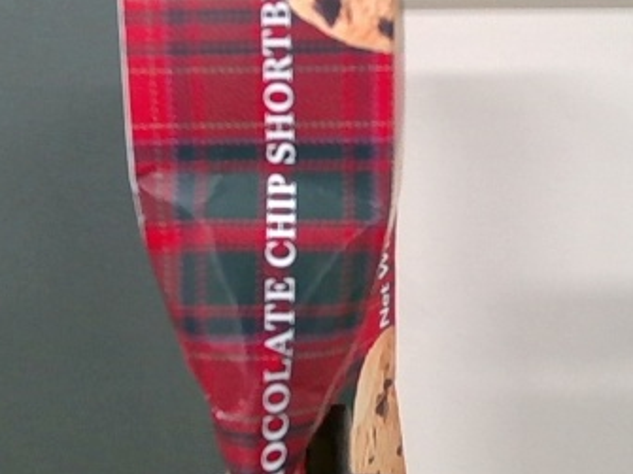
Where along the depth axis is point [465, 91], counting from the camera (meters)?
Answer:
0.312 m
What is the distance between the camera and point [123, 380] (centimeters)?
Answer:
35.2 cm
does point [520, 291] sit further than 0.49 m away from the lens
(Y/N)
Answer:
N
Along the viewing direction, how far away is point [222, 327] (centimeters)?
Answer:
11.0 cm
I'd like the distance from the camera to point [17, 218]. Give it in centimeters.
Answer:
33.5 cm
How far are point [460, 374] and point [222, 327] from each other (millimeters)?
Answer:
250 mm
